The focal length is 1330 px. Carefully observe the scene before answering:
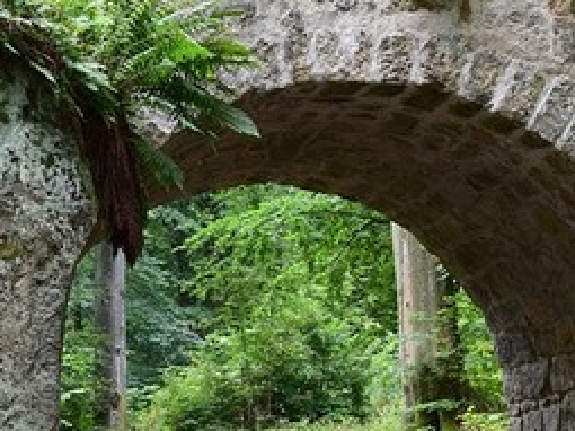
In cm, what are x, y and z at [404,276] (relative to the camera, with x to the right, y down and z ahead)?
(124, 64, 1398)

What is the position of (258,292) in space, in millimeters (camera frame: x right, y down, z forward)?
(-494, 1298, 22497)

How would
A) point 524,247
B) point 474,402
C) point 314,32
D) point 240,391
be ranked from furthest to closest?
point 240,391, point 474,402, point 524,247, point 314,32

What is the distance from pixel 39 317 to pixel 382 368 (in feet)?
51.5

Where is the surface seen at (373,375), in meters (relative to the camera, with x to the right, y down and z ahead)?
(1.48, 2.76, 22.82)

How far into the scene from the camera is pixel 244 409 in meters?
22.6

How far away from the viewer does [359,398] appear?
2387cm

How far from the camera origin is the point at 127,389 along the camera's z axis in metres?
23.8

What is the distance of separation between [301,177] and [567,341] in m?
2.21

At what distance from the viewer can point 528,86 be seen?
767 cm

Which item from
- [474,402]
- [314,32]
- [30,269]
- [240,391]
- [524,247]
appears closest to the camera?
[30,269]

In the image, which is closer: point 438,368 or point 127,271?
point 438,368

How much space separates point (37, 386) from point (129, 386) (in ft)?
68.4

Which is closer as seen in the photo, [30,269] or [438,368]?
[30,269]

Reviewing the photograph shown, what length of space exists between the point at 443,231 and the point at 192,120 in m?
3.71

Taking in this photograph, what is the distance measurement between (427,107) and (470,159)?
72 centimetres

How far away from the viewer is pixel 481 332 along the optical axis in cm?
1424

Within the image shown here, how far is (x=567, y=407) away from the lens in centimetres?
915

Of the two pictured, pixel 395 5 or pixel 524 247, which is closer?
pixel 395 5

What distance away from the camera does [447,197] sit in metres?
9.23

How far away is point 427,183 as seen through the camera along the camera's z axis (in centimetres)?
921

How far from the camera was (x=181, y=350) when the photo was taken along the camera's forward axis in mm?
25947

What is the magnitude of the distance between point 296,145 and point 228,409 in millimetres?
14252
